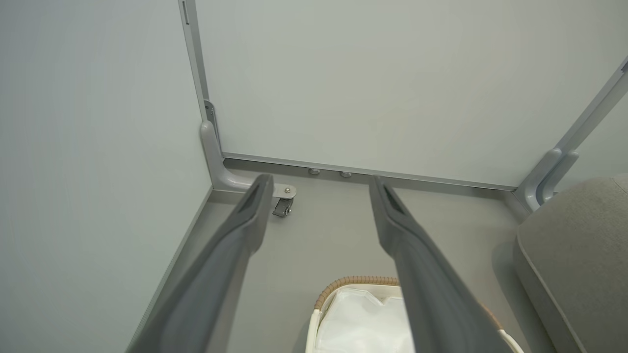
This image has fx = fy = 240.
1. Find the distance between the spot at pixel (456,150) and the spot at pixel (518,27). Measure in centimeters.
The distance of the spot at pixel (456,150) from the spot at pixel (518,27) is about 30.7 cm.
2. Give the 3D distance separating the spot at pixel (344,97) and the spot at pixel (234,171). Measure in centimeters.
A string stretched from the spot at pixel (344,97) to the spot at pixel (234,171) would measure 40.7 cm.
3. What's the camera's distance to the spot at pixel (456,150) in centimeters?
Along the camera's viewing axis, the spot at pixel (456,150) is 65.9 cm out.
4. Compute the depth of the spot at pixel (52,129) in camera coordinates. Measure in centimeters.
From the look of it, the spot at pixel (52,129) is 19.5 cm from the camera.
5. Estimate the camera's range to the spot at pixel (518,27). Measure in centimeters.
The depth of the spot at pixel (518,27) is 46.3 cm.
